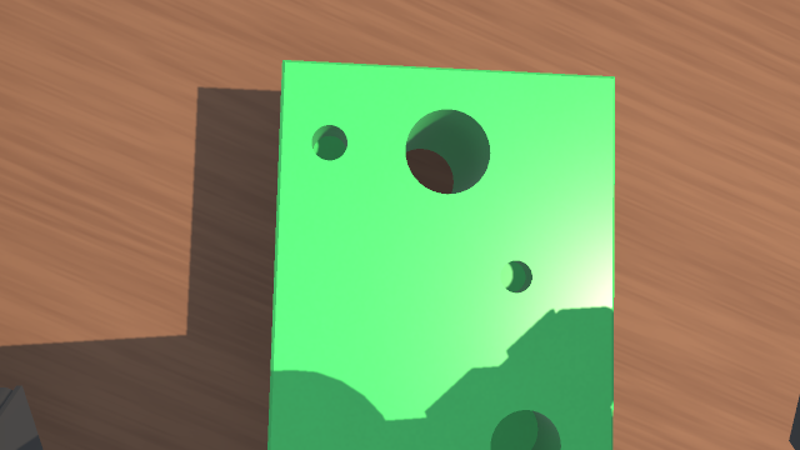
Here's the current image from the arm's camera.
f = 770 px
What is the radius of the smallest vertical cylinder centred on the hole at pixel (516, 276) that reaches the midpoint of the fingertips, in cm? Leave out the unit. 2.6
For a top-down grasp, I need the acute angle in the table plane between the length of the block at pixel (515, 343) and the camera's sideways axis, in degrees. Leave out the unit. 89
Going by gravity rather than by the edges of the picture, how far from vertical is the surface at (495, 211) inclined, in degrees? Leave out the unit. 90
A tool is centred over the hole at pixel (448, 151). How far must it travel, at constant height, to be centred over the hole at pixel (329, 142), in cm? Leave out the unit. 2.0
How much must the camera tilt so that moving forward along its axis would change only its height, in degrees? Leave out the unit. 6
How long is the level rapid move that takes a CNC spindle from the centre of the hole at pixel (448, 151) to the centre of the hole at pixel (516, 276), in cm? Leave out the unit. 2.4
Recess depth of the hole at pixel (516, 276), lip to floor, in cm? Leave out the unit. 0.5
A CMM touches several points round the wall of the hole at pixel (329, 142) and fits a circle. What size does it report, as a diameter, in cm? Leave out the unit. 0.6
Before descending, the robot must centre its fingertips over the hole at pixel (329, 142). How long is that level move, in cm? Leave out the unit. 4.0
